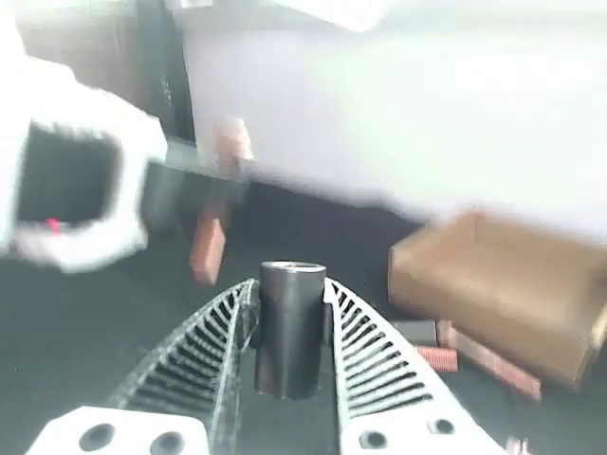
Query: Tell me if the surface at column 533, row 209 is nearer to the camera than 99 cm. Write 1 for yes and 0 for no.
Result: 1
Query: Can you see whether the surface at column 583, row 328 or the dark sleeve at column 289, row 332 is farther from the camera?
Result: the surface at column 583, row 328
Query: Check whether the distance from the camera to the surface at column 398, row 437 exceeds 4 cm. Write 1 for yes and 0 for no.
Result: 1
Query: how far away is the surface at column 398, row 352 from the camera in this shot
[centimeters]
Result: approximately 9.9 cm
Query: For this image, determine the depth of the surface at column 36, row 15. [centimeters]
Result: approximately 55.1 cm
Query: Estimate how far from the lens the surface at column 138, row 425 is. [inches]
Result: approximately 2.9 in
